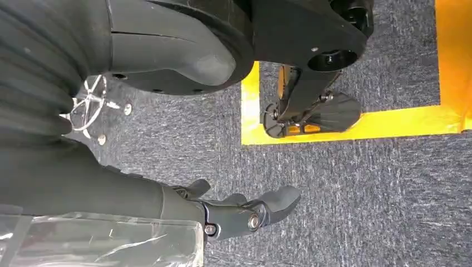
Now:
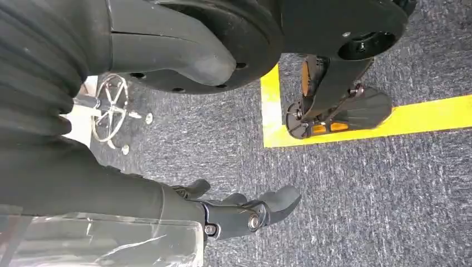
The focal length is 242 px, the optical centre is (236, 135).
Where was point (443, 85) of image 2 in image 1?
[406, 96]
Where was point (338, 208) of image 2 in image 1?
[307, 205]
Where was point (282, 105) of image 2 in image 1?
[261, 104]
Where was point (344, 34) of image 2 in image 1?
[313, 49]
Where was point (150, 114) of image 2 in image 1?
[128, 105]
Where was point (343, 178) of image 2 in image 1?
[313, 177]
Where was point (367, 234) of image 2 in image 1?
[332, 229]
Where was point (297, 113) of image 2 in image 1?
[274, 113]
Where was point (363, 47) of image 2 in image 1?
[330, 60]
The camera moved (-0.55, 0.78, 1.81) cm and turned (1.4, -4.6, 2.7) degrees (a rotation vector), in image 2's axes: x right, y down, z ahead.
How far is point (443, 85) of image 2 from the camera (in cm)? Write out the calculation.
In image 1: (406, 96)
Lens distortion: small
Without the rotation = (406, 96) rotated by (-1.4, 4.6, -2.7) degrees = (434, 91)
Shift in x = 434 - 443 = -9 px, too small to triangulate
Estimated depth ≈ 46.2 cm
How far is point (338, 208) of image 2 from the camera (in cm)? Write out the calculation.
In image 1: (307, 205)
Lens distortion: small
Without the rotation = (307, 205) rotated by (-1.4, 4.6, -2.7) degrees = (333, 210)
Shift in x = 333 - 338 = -5 px, too small to triangulate
Estimated depth ≈ 55.1 cm
